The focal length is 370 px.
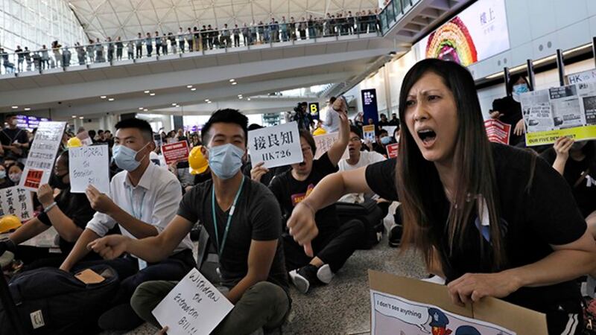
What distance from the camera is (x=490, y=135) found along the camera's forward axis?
12.5ft

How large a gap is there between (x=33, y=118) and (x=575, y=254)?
1019 inches

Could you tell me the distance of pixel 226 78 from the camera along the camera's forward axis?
19.3 metres

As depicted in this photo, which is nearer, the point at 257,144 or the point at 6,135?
the point at 257,144

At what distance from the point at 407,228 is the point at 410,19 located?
1565 centimetres

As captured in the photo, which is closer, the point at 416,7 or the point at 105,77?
the point at 416,7

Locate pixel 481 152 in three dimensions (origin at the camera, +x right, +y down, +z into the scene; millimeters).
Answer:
(611, -51, 1234)

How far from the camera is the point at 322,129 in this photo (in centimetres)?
633

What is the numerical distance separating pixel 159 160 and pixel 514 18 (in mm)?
10106

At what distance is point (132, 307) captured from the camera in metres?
2.17

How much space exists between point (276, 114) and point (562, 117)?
125ft

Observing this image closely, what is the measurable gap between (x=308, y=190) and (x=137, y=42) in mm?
17715

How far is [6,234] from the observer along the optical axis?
14.2 feet

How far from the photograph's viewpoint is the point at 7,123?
775 centimetres

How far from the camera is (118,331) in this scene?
2.40 m

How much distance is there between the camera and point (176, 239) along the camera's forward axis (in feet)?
7.32

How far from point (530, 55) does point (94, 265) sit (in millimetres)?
11232

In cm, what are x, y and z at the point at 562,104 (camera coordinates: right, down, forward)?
(194, -46, 272)

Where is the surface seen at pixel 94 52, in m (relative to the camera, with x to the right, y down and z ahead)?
(-9.72, -5.49, 17.69)

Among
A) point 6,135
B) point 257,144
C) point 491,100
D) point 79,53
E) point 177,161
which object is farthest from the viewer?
point 79,53

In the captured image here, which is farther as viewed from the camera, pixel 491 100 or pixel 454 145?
pixel 491 100

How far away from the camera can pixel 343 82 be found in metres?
25.6

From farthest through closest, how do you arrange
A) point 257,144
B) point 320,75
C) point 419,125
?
point 320,75, point 257,144, point 419,125
